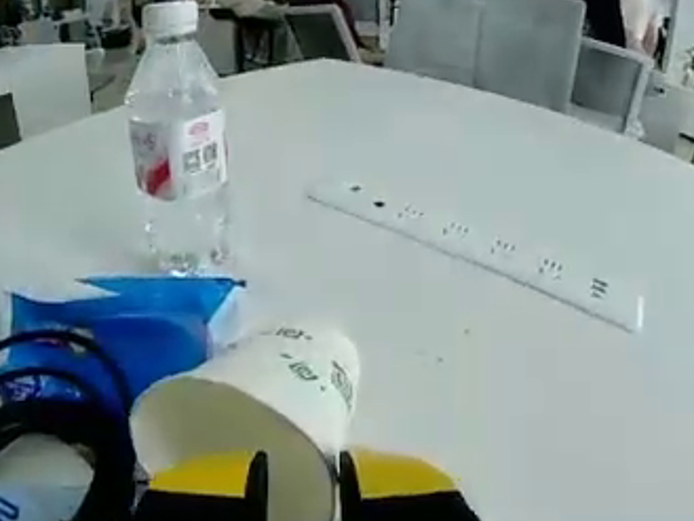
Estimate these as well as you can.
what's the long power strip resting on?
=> the white table
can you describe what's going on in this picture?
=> a gripper with yellow and black fingers is right by a white cup lying on its side on a white table. a clear bottle, a blue packet, some black loops and a long white power strip are also on the table. there are grey chairs and bits of people in the background.
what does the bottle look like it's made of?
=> it looks like clear plastic.
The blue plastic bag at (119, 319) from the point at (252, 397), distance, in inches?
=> ~4.7 inches
